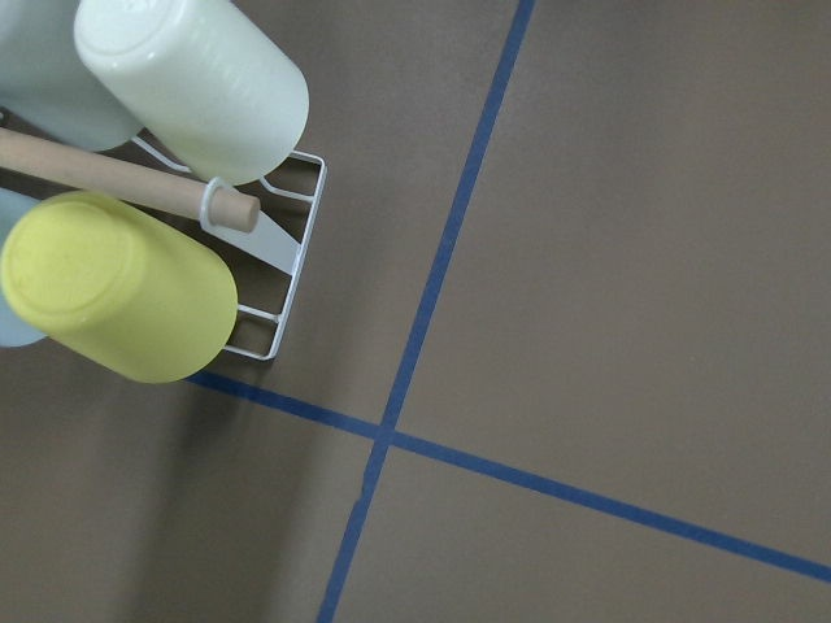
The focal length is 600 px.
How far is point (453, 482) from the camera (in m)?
0.383
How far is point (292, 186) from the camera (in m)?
0.385
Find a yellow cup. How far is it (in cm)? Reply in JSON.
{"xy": [105, 278], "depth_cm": 22.0}
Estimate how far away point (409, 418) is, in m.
0.384
